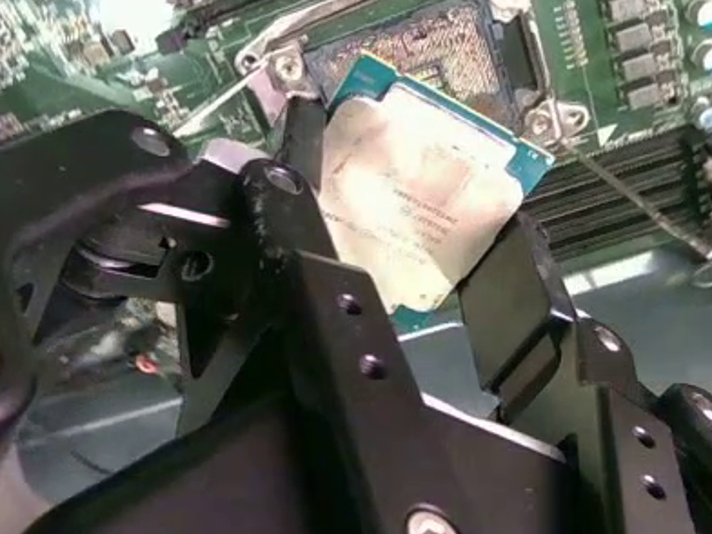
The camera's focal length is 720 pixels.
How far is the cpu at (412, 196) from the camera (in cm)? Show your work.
True size: about 4.3 cm
Endpoints: (323, 140), (491, 245)
Size in pixels = sqrt((491 - 323)^2 + (245 - 140)^2) = 198 px
Distance from the camera = focal length * true size / size in pixels = 720 * 4.3 / 198 = 15.6 cm
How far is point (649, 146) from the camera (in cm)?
24.6
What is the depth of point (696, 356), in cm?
22.8
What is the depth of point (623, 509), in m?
0.081
